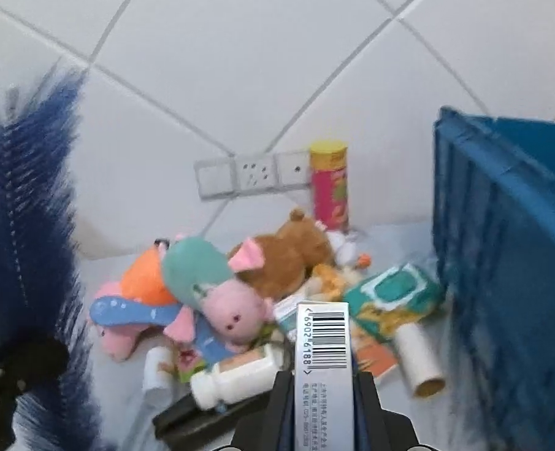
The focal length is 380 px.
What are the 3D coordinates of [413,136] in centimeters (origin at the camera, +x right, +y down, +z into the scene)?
(27.1, -18.8, 72.5)

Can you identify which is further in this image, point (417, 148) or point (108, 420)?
point (417, 148)

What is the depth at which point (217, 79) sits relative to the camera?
27.00 inches

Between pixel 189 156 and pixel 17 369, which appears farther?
pixel 189 156

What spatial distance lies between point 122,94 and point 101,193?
22.7 centimetres

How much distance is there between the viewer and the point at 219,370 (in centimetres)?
39.6

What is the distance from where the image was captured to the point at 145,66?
0.669m

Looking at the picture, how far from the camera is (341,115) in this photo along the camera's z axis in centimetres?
71.5

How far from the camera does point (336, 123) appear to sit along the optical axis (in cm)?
72.2

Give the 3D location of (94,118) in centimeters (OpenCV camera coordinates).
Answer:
(-38.8, -23.6, 71.4)

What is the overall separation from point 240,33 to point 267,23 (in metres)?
0.052

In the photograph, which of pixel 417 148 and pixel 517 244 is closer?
pixel 517 244

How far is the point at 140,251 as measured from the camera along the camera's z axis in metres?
0.847

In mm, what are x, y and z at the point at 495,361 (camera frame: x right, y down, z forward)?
(200, 121, 291)

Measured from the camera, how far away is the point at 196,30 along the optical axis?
2.100 feet

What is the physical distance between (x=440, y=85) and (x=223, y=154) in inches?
17.85

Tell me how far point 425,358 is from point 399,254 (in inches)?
11.62

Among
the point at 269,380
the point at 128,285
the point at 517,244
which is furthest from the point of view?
the point at 128,285

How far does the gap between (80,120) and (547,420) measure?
88.3 centimetres

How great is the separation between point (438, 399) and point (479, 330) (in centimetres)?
12.4

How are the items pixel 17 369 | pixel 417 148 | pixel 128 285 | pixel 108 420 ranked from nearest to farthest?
pixel 17 369 < pixel 108 420 < pixel 128 285 < pixel 417 148

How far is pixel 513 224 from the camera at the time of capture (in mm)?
255

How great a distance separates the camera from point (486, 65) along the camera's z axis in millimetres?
641
